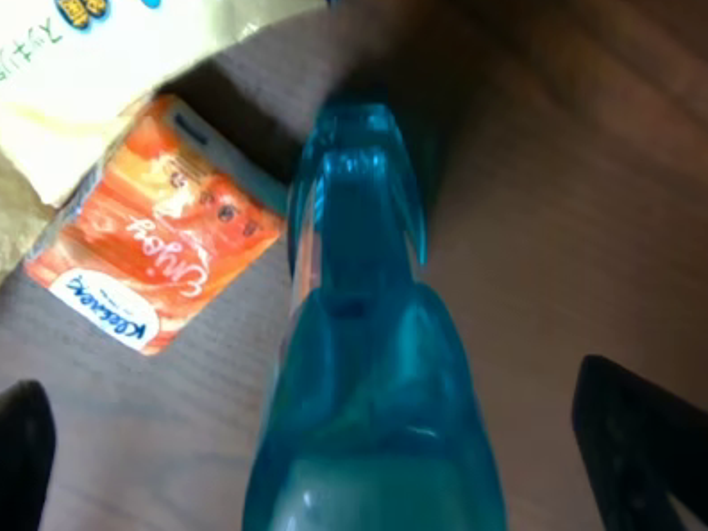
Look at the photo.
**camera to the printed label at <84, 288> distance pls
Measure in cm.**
19 cm

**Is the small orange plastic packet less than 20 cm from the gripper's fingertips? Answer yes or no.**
Yes

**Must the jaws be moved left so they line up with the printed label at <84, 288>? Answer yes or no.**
Yes

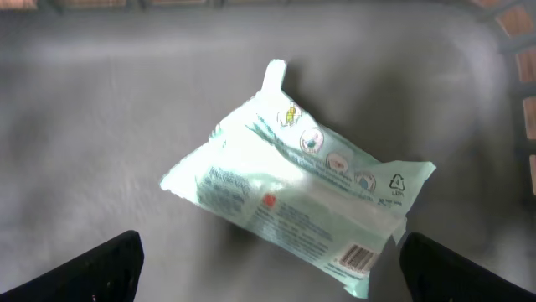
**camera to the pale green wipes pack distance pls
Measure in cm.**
12 cm

